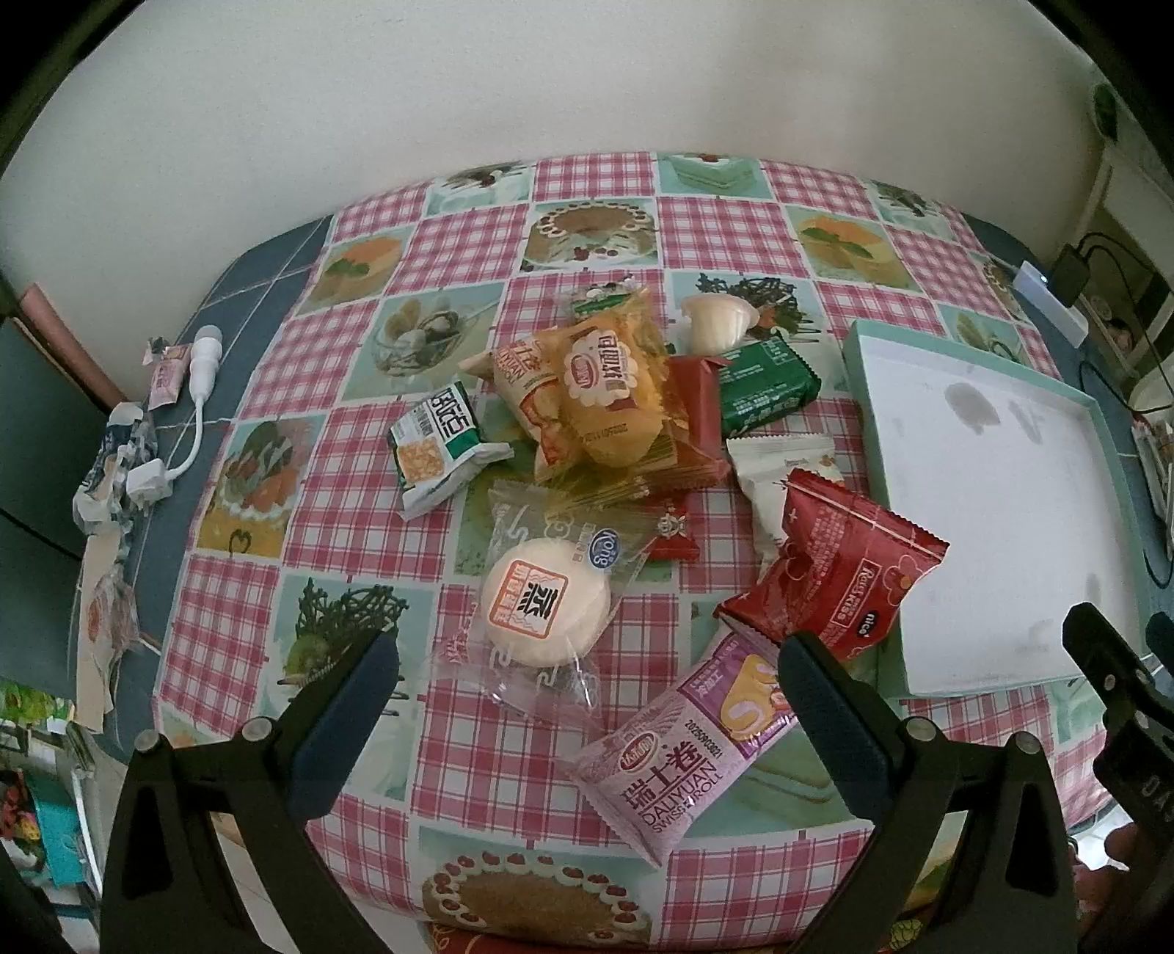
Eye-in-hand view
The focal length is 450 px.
If a marble started at the red pack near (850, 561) and rolled straight toward the left edge of the photo, would it cross the photo's centre line?
Answer:
yes
If the red pack and the green-white packet near (438, 448) traded places, would the red pack then be on the left or right of the green-white packet near (438, 448) in the photo?
Answer:
left
If a waterline drawn on the image rose steadily from its bottom edge, which of the round white bun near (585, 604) or the green-white packet near (438, 448) would it reach first?
Answer:
the round white bun
